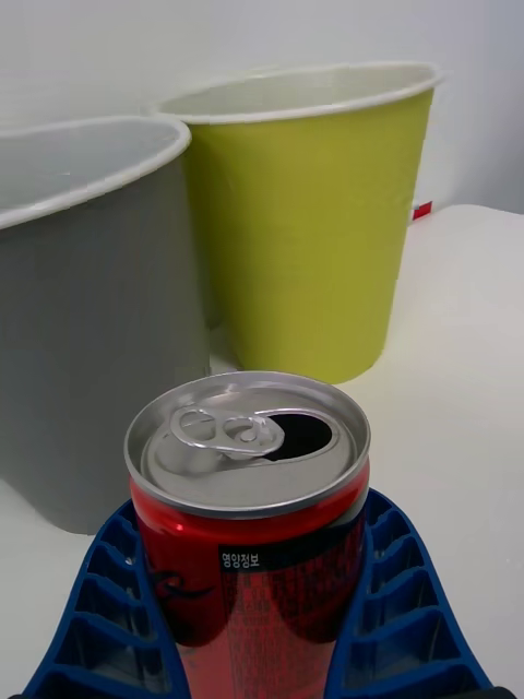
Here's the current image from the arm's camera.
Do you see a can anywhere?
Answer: yes
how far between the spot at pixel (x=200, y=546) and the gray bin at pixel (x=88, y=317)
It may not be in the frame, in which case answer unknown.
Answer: 13.2 cm
